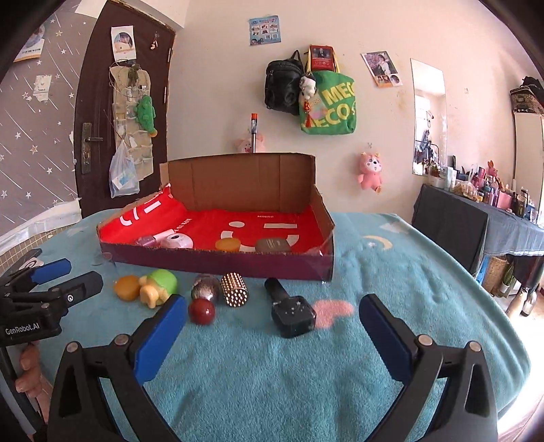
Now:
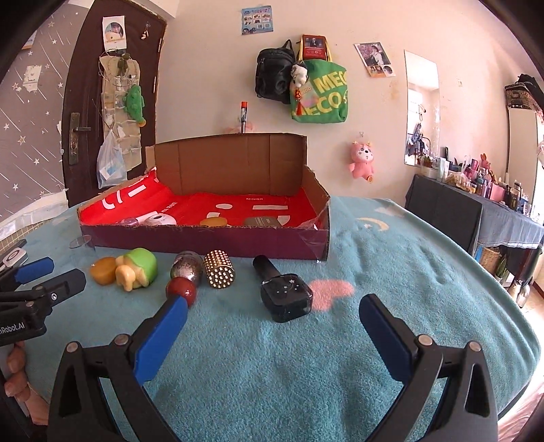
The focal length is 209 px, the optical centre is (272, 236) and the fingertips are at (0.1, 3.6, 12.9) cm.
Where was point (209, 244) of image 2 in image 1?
[225, 266]
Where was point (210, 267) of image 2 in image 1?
[227, 289]
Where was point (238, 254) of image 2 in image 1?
[250, 275]
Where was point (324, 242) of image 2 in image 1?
[329, 266]
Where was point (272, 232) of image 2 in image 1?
[282, 258]
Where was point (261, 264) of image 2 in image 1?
[272, 285]
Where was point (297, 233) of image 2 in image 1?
[304, 258]
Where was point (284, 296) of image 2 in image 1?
[291, 316]
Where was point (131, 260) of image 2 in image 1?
[154, 281]
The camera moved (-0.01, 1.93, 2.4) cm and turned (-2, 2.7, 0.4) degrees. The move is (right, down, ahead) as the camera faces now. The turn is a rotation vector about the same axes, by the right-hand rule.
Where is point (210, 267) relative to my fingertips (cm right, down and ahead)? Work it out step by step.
Same point in image 1: (227, 289)
Lens distortion: too large to triangulate
Estimated depth: about 17.6 cm
Right of the camera: about -5.5 cm
Down from the camera: about 2.8 cm
From the fingertips = (right, down, depth) - fingertips = (-5.5, 2.8, 17.6) - (0.1, 3.6, 12.9) = (-5.6, -0.8, 4.7) cm
If I closed now, would that point be between the fingertips? no
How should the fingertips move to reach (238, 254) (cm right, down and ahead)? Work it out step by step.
Same point in image 1: (250, 275)
Lens distortion: small
Corrected for the turn = (250, 275) rotated by (2, -2.7, -0.4) degrees = (240, 268)
Disparity in y = 268 - 254 = 14 px
Pixels from centre = 268 - 236 = 32 px
Depth = (focal length * move down - pixels from centre * move ahead) / disparity = (209 * 1.93 - 32 * 2.4) / 14 = (403.37 - 76.8) / 14 = 326.57 / 14 = 23.3 cm
Right of the camera = (x - centre x) * depth / focal length = (238 - 272) * 23.3 / 209 = -3.8 cm
Down from the camera = (y - centre y) * depth / focal length = (254 - 236) * 23.3 / 209 = 2.0 cm
From the fingertips = (right, down, depth) - fingertips = (-3.8, 2.0, 23.3) - (0.1, 3.6, 12.9) = (-3.9, -1.6, 10.4) cm
If I closed now, would that point be between the fingertips? no
